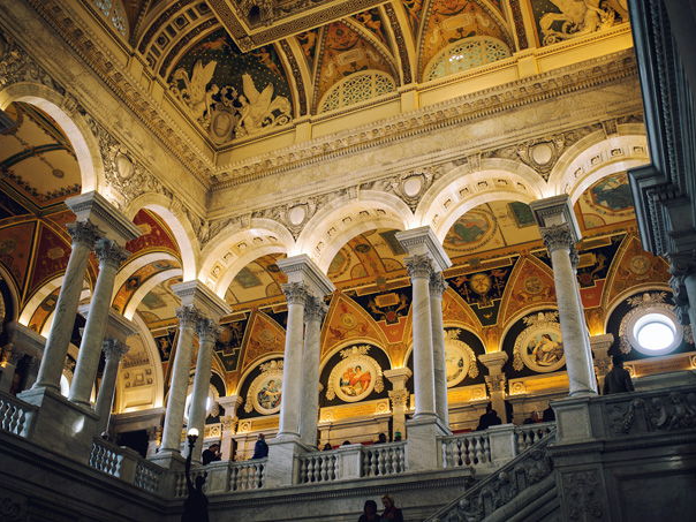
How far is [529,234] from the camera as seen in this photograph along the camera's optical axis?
63.2 feet

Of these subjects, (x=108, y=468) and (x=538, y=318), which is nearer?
(x=108, y=468)

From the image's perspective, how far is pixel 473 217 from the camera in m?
18.6

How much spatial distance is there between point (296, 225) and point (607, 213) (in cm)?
817

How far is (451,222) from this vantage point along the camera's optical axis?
15977 mm

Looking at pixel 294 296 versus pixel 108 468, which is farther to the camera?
pixel 294 296

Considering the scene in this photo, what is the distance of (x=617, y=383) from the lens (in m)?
10.7

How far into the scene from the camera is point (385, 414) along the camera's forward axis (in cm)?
2013

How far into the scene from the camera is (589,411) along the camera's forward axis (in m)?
10.4

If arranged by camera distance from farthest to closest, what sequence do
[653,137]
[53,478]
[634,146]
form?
[634,146], [53,478], [653,137]

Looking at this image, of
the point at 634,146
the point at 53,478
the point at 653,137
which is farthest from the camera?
the point at 634,146

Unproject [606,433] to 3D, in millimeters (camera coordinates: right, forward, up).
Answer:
(3739, 10132, -2498)

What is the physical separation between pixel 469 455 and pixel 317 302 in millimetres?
5374

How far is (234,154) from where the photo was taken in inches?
738

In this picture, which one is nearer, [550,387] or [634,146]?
[634,146]

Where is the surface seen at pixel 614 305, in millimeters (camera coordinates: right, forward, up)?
(7207, 18938, -1215)

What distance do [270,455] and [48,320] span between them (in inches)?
391

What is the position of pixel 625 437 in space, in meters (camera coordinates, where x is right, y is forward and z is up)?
(3.85, 9.73, -2.45)

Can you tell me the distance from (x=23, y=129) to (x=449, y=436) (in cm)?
1151

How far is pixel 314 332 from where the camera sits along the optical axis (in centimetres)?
1579

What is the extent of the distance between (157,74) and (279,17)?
3.23 metres

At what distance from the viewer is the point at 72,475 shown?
11.8 m

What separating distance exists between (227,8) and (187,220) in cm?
504
